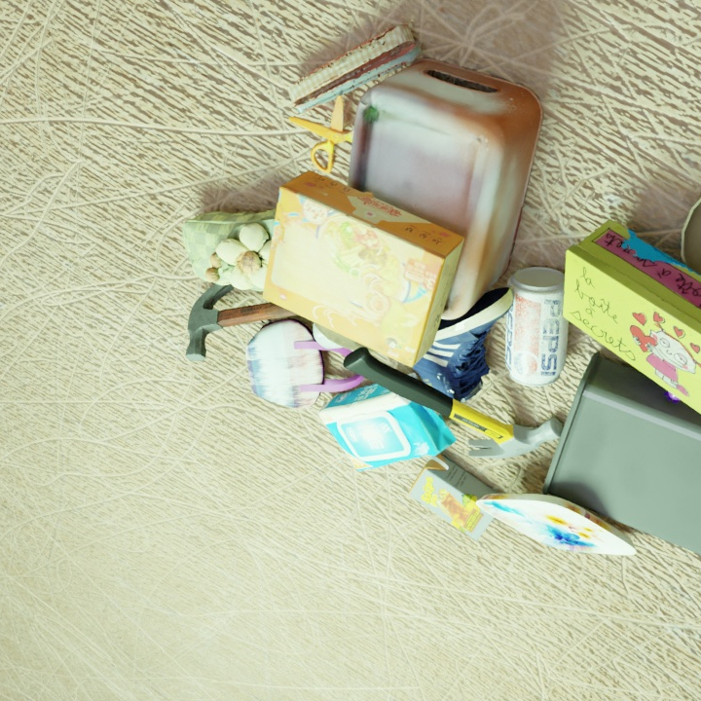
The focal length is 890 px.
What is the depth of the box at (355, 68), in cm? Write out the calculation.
Edge pixels: (291, 100), (416, 37)
True size: about 16.8 cm
Size in the image = sqrt((416 - 291)^2 + (100 - 37)^2) = 140 px
Depth = focal length * true size / size in the image = 890 * 16.8 / 140 = 106.8 cm
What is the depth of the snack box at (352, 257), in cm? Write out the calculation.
Edge pixels: (274, 230), (447, 299)
True size: about 20.5 cm
Size in the image = sqrt((447 - 274)^2 + (299 - 230)^2) = 186 px
Depth = focal length * true size / size in the image = 890 * 20.5 / 186 = 98.1 cm
